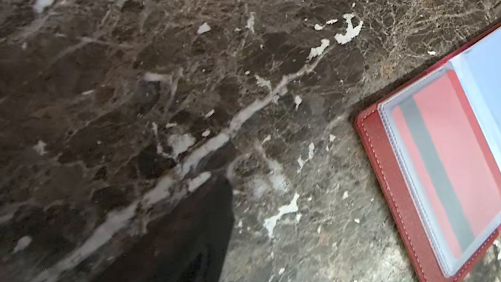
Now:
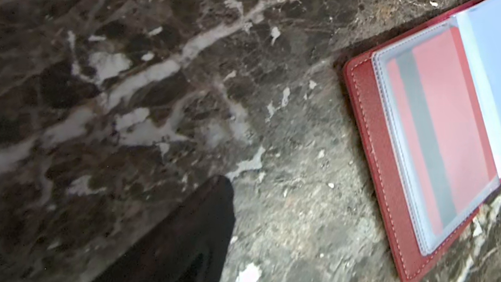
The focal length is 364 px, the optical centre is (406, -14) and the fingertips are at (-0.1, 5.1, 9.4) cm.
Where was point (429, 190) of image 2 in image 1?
[444, 218]
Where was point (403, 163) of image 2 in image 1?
[417, 195]
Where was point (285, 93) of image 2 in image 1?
[310, 147]
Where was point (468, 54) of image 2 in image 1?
[468, 93]
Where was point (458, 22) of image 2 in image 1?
[454, 65]
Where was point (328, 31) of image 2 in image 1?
[340, 92]
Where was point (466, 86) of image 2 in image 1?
[469, 121]
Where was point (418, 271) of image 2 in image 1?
out of view
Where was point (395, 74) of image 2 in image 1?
[400, 120]
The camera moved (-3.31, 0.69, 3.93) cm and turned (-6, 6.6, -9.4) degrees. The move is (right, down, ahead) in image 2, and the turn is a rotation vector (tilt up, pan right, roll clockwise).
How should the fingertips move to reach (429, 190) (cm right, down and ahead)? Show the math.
In image 1: (444, 218)
Lens distortion: small
Without the rotation = (444, 218) rotated by (6, -6.6, 9.4) degrees = (368, 167)
Shift in x = 368 - 429 = -61 px
Pixels from centre = 368 - 406 = -38 px
Depth = (focal length * move right - pixels from centre * move ahead) / shift = (364 * (-3.31) - (-38) * 3.93) / (-61) = (-1204.84 - (-149.34)) / (-61) = -1055.5 / (-61) = 17.3 cm
Right of the camera: about 1.1 cm
Down from the camera: about 9.1 cm
Offset = (right, down, depth) - fingertips = (1.1, 9.1, 17.3) - (-0.1, 5.1, 9.4) = (1.2, 4.0, 7.9) cm
Between the fingers? no
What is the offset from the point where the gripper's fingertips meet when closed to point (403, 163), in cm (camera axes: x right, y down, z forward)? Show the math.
In image 1: (417, 195)
Lens distortion: small
Without the rotation = (417, 195) rotated by (6, -6.6, 9.4) degrees = (346, 144)
Shift in x = 346 - 403 = -57 px
Pixels from centre = 346 - 406 = -60 px
Depth = (focal length * move right - pixels from centre * move ahead) / shift = (364 * (-3.31) - (-60) * 3.93) / (-57) = (-1204.84 - (-235.8)) / (-57) = -969.04 / (-57) = 17.0 cm
Right of the camera: about -0.1 cm
Down from the camera: about 7.7 cm
Offset = (right, down, depth) - fingertips = (-0.1, 7.7, 17.0) - (-0.1, 5.1, 9.4) = (0.0, 2.6, 7.6) cm
Between the fingers? no
